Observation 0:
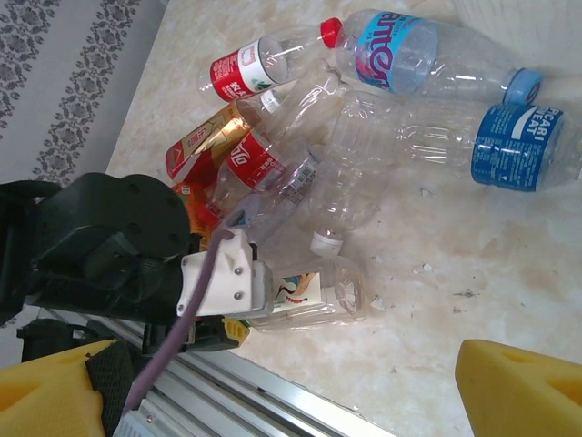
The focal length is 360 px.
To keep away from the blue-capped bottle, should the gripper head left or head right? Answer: left
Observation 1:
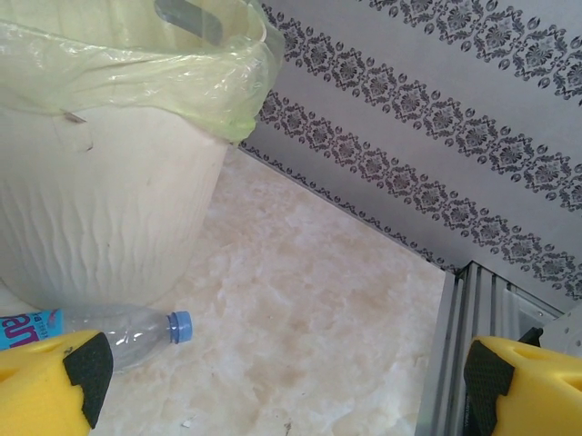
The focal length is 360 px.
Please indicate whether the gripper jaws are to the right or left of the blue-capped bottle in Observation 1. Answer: right
